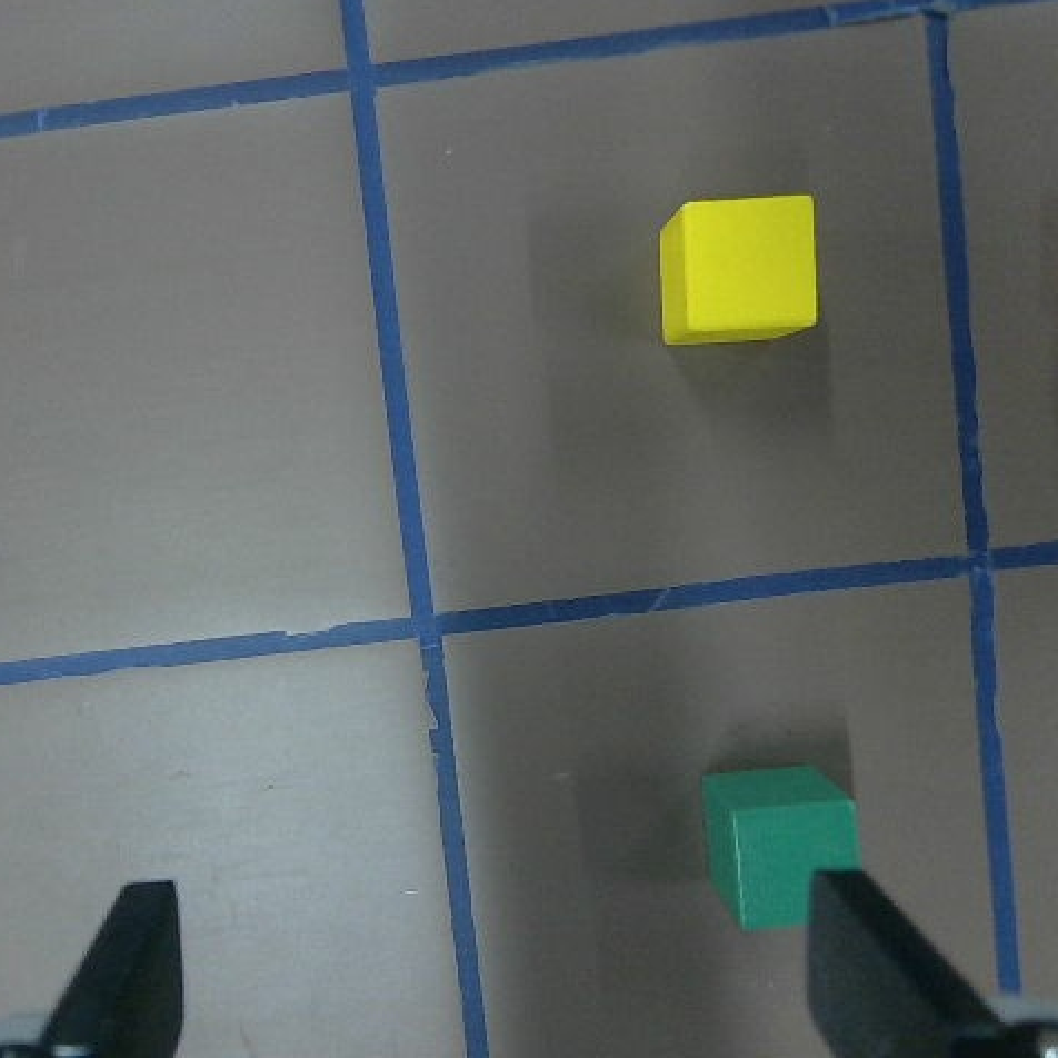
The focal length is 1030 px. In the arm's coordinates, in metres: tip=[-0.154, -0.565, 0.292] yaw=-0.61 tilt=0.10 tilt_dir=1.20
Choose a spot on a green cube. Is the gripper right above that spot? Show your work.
Green cube: at (781, 847)
Spot straight below the gripper: (456, 646)
Gap right in the image ≈ 0.127 m
Gap up in the image ≈ -0.076 m
Image right, in the arm's axes = (cos(yaw), sin(yaw)) = (cos(-0.61), sin(-0.61)) = (0.820, -0.573)
Image up, in the arm's axes = (-sin(yaw), cos(yaw)) = (0.573, 0.820)
Move = gap right · image right + gap up · image up = 0.127 · (0.820, -0.573) + (-0.076) · (0.573, 0.820) = (0.061, -0.135) m
Goal = tip + move = (-0.154, -0.565) + (0.061, -0.135) = (-0.093, -0.700) m
Distance to move = √(0.061² + (-0.135)²) = 0.148 m
Lined up (within 0.02 m)? 0.148 ≥ 0.02, so no
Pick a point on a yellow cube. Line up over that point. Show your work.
Yellow cube: at (739, 270)
Spot straight below the gripper: (456, 646)
Gap right in the image ≈ 0.109 m
Gap up in the image ≈ 0.149 m
Image right, in the arm's axes = (cos(yaw), sin(yaw)) = (cos(-0.61), sin(-0.61)) = (0.820, -0.573)
Image up, in the arm's axes = (-sin(yaw), cos(yaw)) = (0.573, 0.820)
Move = gap right · image right + gap up · image up = 0.109 · (0.820, -0.573) + 0.149 · (0.573, 0.820) = (0.175, 0.060) m
Goal = tip + move = (-0.154, -0.565) + (0.175, 0.060) = (0.021, -0.505) m
Distance to move = √(0.175² + 0.060²) = 0.185 m
Already lined up (within 0.02 m)? 0.185 ≥ 0.02, so no
